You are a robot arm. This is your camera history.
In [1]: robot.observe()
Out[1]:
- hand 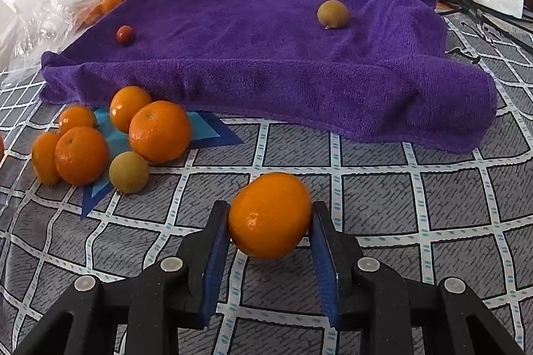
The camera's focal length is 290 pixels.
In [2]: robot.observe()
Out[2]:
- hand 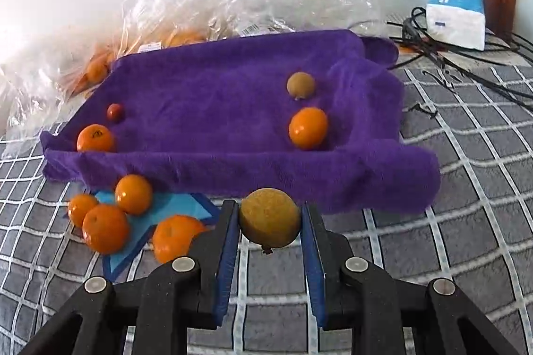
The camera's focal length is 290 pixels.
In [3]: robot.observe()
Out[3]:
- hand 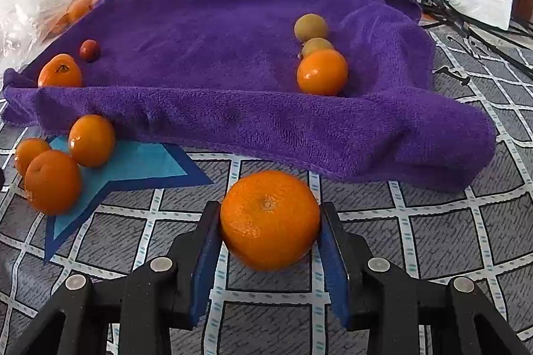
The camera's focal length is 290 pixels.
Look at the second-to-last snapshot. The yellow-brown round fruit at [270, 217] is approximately 2.5 cm in width.
